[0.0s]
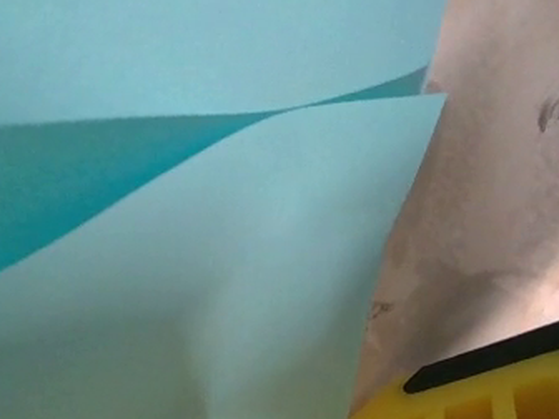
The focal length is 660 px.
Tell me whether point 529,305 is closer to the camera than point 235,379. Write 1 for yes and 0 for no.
0

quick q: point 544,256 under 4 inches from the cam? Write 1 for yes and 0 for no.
0

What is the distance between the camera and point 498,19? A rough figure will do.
4 inches

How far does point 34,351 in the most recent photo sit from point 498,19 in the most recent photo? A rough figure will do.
3 inches

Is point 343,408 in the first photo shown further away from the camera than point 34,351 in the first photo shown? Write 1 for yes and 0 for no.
1

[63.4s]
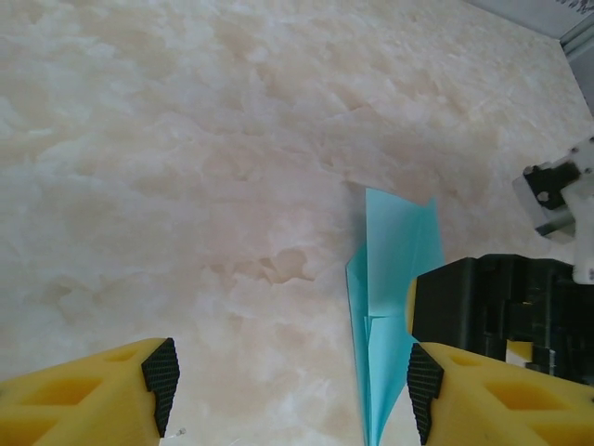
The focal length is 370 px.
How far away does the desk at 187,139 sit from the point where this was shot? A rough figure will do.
11 inches

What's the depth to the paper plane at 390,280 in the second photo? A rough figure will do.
12 inches

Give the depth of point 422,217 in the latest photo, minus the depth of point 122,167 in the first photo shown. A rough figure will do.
11 inches

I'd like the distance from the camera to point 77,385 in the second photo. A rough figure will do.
3 inches

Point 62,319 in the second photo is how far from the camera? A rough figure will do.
8 inches

